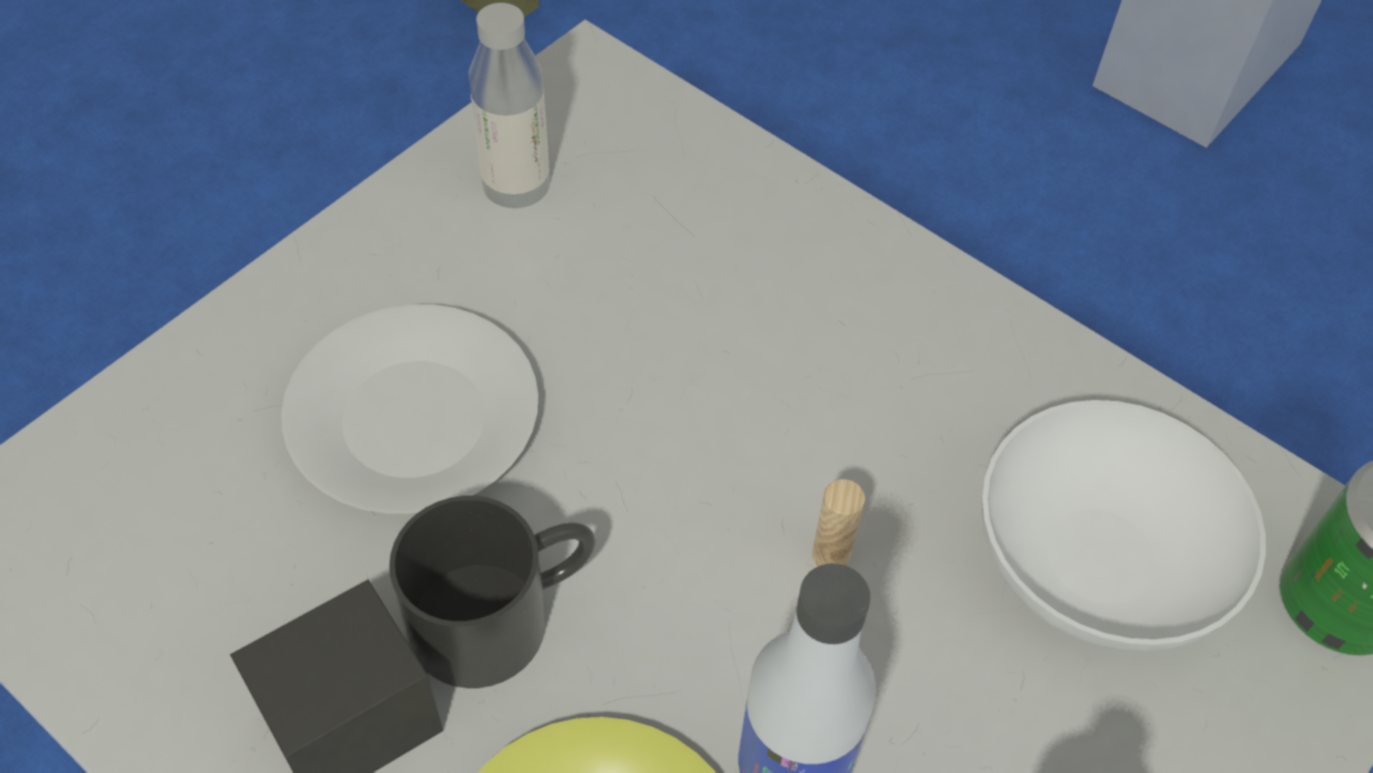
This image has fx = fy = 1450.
<question>What's the length of the vector from the mug at pixel x=474, y=582 to the plate at pixel x=409, y=408? Answer in millimeters. Tell me briefly.</question>
<answer>roughly 135 millimetres</answer>
<question>Tell me the distance between the camera and the plate at pixel x=409, y=408. Answer in millimeters. Tell me briefly.</question>
<answer>The camera is 934 millimetres from the plate at pixel x=409, y=408.</answer>
<question>Is the camera more than 800 millimetres away from the spot at x=248, y=257? (yes/no)</question>
<answer>yes</answer>
<question>Compute the depth of the spot at x=481, y=472 in camera coordinates. Answer in millimeters. Tell me briefly.</question>
<answer>The spot at x=481, y=472 sits about 895 millimetres away.</answer>
<question>What's the straight distance from the spot at x=248, y=257 over to the bottle at pixel x=509, y=110? Answer in millimeters. Tell me briefly.</question>
<answer>roughly 1164 millimetres</answer>
<question>Between the mug at pixel x=474, y=582 and the spot at x=132, y=121, what's closest to the camera? Tell me briefly.</question>
<answer>the mug at pixel x=474, y=582</answer>
<question>Is the bottle at pixel x=509, y=110 at less than 560 millimetres from the camera? (yes/no)</question>
<answer>no</answer>
